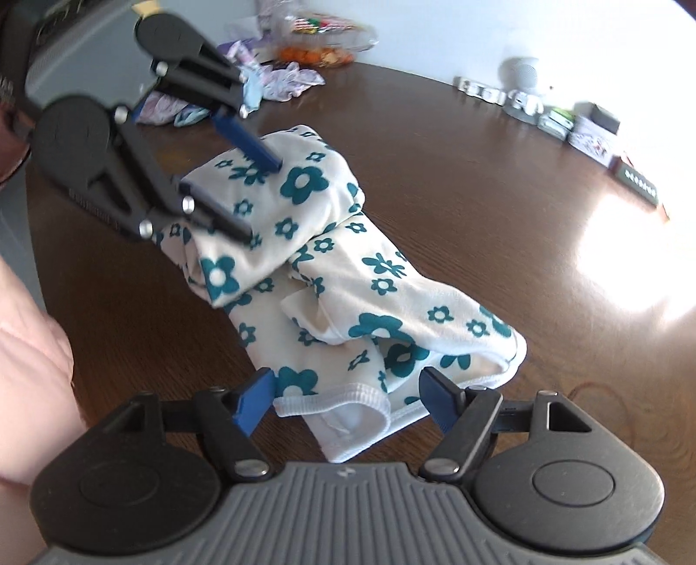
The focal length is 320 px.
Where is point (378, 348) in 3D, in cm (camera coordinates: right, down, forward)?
(1.3, 2.5, 16.4)

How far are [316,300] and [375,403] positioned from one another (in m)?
0.062

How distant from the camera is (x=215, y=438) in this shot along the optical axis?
0.216 ft

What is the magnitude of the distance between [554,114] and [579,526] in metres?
0.749

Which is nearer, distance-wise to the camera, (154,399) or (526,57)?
(154,399)

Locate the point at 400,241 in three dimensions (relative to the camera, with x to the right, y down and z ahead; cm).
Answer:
(4.2, -5.2, 28.8)

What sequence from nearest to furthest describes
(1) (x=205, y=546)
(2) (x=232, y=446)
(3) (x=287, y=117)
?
(1) (x=205, y=546), (2) (x=232, y=446), (3) (x=287, y=117)

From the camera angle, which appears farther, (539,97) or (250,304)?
(539,97)

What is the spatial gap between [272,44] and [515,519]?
2.885 feet

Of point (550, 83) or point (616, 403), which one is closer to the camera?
point (616, 403)

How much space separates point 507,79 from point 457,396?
2.516 ft

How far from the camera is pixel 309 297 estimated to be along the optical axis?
17.5 centimetres

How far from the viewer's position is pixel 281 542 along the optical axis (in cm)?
3.8

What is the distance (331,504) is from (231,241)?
6.66 inches

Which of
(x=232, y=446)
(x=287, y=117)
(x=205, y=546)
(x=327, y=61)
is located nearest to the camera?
(x=205, y=546)

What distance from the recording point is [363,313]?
15.6 centimetres

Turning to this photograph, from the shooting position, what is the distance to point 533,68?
487 mm

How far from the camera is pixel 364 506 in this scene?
1.79 inches

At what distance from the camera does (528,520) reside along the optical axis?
1.55 inches

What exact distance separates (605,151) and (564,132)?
0.102m

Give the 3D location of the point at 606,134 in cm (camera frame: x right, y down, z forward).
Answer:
(49.5, -32.4, 42.7)

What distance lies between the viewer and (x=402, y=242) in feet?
0.946
